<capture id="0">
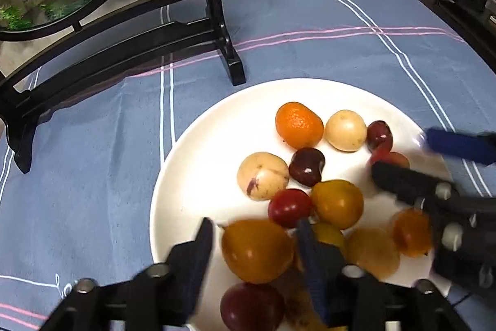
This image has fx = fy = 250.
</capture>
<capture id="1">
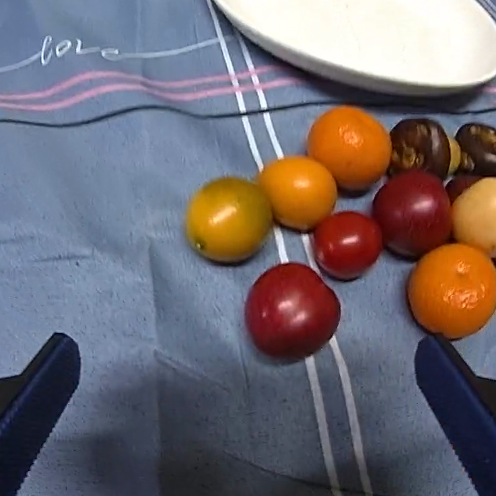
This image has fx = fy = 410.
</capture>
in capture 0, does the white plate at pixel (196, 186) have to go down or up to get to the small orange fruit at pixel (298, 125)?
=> Up.
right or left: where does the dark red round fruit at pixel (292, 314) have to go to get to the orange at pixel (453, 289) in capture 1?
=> Right.
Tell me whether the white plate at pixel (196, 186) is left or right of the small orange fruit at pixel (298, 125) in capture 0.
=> Left.
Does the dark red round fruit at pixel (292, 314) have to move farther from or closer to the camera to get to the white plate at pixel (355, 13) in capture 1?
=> Farther.
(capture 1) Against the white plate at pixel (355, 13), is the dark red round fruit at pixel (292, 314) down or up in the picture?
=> Down.
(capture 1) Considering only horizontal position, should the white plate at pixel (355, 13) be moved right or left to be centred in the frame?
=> Left.
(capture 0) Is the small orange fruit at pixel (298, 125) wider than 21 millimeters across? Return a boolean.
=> True
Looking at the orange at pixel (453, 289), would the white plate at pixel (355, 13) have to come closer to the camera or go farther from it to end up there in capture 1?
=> Closer.
